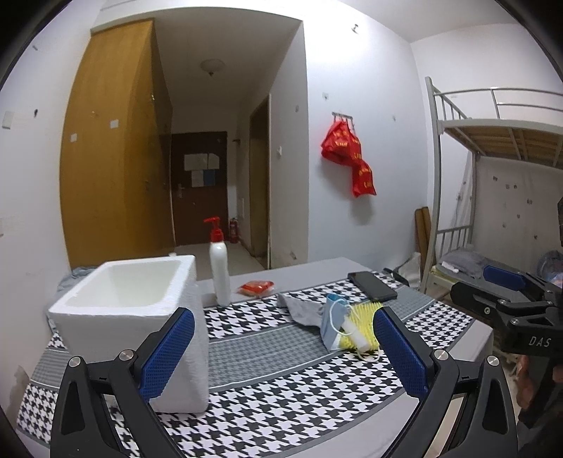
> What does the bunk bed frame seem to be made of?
Painted metal
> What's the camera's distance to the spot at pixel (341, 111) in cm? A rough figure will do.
144
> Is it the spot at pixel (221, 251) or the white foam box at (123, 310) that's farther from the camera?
spot at pixel (221, 251)
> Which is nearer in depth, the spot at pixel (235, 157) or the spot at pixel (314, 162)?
spot at pixel (314, 162)
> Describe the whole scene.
A gripper with blue pads on its jaws faces a table with a black and white checked covering in a white-walled room. A big white box, a bottle with a red pump top and some small items are on the table. Behind it are a tall wooden cupboard, a dark door, red bags hanging on the wall and a bunk bed.
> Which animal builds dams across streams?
Beavers build dams across streams.
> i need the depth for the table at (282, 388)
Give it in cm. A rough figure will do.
26
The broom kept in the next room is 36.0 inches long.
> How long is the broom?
The broom is 36.0 inches long.
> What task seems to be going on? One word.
Grasping
